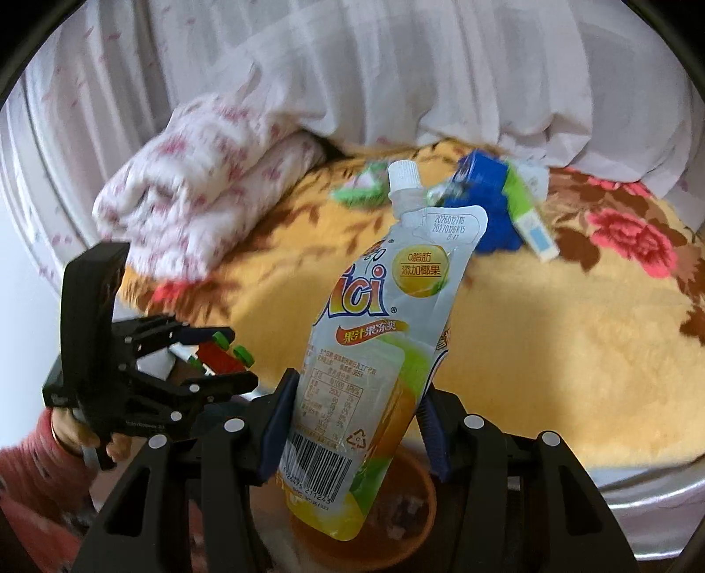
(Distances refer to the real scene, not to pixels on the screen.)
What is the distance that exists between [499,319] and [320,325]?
0.625 ft

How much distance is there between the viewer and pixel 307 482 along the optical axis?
3.56 inches

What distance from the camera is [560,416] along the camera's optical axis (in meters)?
0.152

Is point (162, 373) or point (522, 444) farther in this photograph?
point (162, 373)

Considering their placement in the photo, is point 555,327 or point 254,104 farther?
point 254,104

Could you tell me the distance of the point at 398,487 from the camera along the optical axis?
0.514 meters

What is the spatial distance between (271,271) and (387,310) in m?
0.330

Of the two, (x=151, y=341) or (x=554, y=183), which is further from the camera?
(x=554, y=183)

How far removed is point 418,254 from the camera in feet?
0.325

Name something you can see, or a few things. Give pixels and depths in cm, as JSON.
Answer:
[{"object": "orange bin", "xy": [414, 498], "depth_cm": 48.2}, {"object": "toy car", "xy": [220, 355], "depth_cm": 19.9}, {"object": "folded floral quilt", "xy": [190, 199], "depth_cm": 37.9}, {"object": "pouch", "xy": [397, 287], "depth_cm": 9.8}]

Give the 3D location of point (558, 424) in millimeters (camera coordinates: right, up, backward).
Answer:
(156, -91, -150)

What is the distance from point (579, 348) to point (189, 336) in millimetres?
350

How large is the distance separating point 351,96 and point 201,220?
458mm

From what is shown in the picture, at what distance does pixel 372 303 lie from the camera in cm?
9.9

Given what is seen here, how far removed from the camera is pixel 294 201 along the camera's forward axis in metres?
0.568

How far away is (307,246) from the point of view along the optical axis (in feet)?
1.478

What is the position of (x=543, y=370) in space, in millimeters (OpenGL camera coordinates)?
(153, -53, -177)

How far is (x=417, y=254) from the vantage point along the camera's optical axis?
9.9 centimetres
